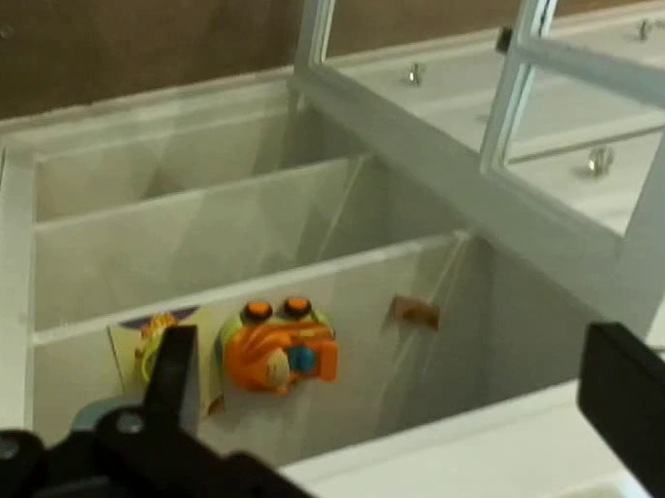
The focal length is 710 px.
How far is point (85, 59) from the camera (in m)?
1.269
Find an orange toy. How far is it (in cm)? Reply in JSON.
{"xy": [279, 349], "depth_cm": 73.9}
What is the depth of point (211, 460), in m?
0.100
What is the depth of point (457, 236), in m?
0.803
